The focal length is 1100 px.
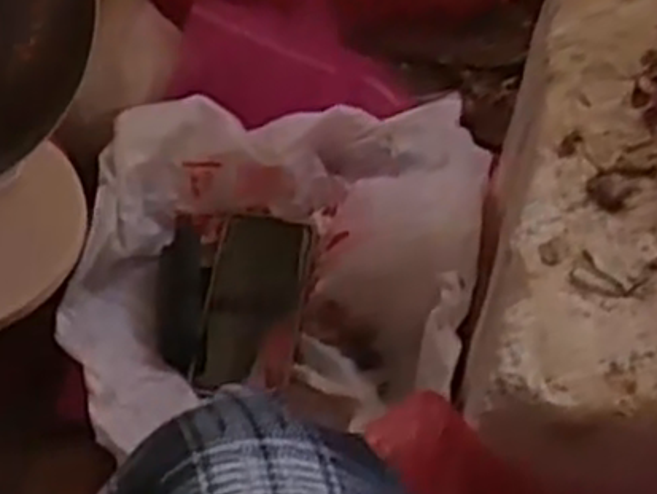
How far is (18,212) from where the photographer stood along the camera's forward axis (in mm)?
870

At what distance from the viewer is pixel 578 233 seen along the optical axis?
0.67 metres

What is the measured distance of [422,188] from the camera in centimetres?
88.6

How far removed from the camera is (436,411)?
2.364 feet

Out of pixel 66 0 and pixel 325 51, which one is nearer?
pixel 66 0

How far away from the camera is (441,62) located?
1.22m

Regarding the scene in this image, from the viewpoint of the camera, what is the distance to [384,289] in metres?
0.88

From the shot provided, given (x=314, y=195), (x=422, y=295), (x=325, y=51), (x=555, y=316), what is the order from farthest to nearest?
(x=325, y=51) > (x=314, y=195) > (x=422, y=295) > (x=555, y=316)

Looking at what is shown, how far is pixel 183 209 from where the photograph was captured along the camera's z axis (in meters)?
0.96

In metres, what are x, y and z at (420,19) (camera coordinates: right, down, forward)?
(0.106, -0.260, 1.278)

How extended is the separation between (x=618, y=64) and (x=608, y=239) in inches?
5.73

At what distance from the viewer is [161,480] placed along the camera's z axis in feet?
1.24

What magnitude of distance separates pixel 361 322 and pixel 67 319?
23.5 centimetres

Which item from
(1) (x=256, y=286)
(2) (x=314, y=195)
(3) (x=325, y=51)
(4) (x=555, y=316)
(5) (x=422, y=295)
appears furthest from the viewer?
(1) (x=256, y=286)

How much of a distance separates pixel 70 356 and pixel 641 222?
428 mm

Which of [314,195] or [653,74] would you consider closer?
[653,74]

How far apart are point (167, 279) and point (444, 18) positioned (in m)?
0.54

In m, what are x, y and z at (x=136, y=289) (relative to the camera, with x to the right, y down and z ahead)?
(-0.163, 0.036, 0.928)

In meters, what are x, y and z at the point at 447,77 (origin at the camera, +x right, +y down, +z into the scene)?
(0.128, -0.182, 1.198)

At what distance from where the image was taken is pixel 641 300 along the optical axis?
0.65m

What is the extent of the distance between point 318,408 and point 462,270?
0.556ft

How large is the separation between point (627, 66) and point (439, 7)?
0.58 m

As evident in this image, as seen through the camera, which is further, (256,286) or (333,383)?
(256,286)
